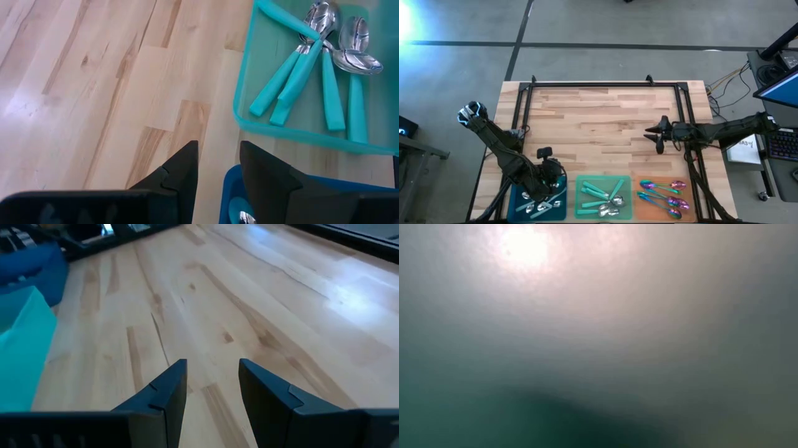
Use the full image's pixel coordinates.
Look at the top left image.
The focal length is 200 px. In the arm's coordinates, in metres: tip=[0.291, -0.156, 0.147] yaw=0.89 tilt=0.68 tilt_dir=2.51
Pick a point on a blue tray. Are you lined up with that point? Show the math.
Blue tray: at (229, 187)
Spot straight below the gripper: (214, 168)
Error right in the picture: about 0.017 m
Error up in the picture: about -0.022 m
Picture right, in the arm's axes = (cos(yaw), sin(yaw)) = (cos(0.89), sin(0.89)) = (0.629, 0.777)
Picture up, in the arm's axes = (-sin(yaw), cos(yaw)) = (-0.777, 0.629)
Move = error right * picture right + error up * picture up = 0.017 * (0.629, 0.777) + (-0.022) * (-0.777, 0.629) = (0.028, -0.001) m
Target = tip + move = (0.291, -0.156) + (0.028, -0.001) = (0.319, -0.157) m
Distance to move = sqrt(0.028^2 + (-0.001)^2) = 0.028 m
Lined up (within 0.02 m)? 0.028 >= 0.02, so no
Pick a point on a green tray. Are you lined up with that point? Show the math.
Green tray: at (243, 93)
Spot straight below the gripper: (214, 168)
Error right in the picture: about 0.041 m
Error up in the picture: about 0.102 m
Picture right, in the arm's axes = (cos(yaw), sin(yaw)) = (cos(0.89), sin(0.89)) = (0.629, 0.777)
Picture up, in the arm's axes = (-sin(yaw), cos(yaw)) = (-0.777, 0.629)
Move = error right * picture right + error up * picture up = 0.041 * (0.629, 0.777) + 0.102 * (-0.777, 0.629) = (-0.053, 0.096) m
Target = tip + move = (0.291, -0.156) + (-0.053, 0.096) = (0.238, -0.060) m
Distance to move = sqrt((-0.053)^2 + 0.096^2) = 0.110 m
Lined up (within 0.02 m)? 0.110 >= 0.02, so no
